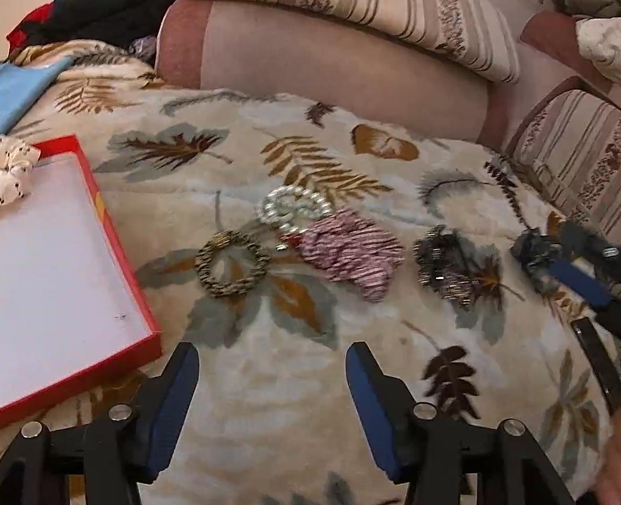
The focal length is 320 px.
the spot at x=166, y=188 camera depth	27.4 centimetres
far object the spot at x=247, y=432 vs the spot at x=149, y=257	the spot at x=149, y=257
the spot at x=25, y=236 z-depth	18.0 centimetres
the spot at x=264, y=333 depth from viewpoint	20.9 centimetres
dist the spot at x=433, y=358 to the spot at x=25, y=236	34.6 centimetres
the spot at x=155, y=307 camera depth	19.5 centimetres
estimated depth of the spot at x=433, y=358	23.4 centimetres
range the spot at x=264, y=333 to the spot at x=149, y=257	10.4 centimetres
